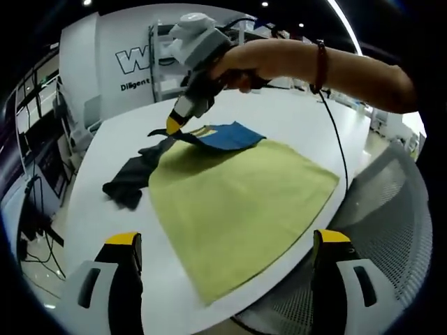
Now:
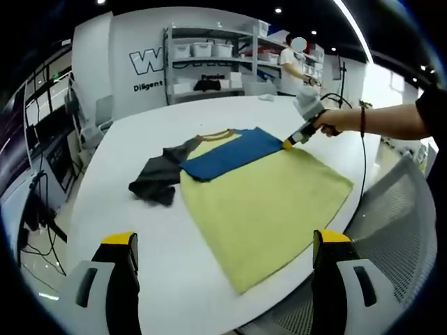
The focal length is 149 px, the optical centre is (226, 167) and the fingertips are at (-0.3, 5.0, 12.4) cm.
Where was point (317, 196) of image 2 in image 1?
[298, 193]
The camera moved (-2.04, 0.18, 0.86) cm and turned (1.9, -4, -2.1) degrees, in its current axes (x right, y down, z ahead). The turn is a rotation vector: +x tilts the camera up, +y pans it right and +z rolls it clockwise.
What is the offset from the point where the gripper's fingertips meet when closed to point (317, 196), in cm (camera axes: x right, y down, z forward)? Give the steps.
In image 1: (298, 193)
Lens distortion: too large to triangulate
Depth ≈ 26.4 cm
Right of the camera ≈ 18.9 cm
Down from the camera ≈ 6.0 cm
Offset = (right, down, depth) - fingertips = (18.9, 6.0, 26.4) - (-0.3, 5.0, 12.4) = (19.2, 1.0, 14.0) cm
If I closed now, would that point be between the fingertips? no
